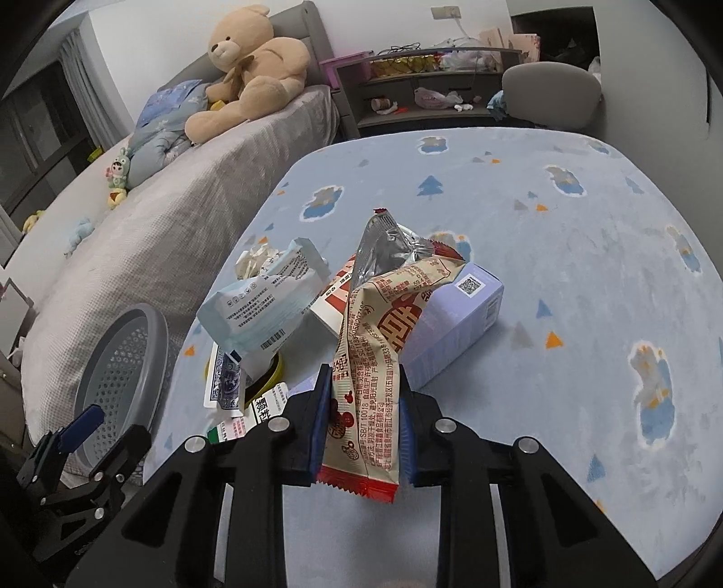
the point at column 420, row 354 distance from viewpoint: 15 cm
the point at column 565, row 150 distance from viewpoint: 33 cm
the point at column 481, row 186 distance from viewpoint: 31 cm
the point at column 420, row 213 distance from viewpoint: 30 cm
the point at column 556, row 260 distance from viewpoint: 21 cm
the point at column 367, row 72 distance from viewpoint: 114 cm
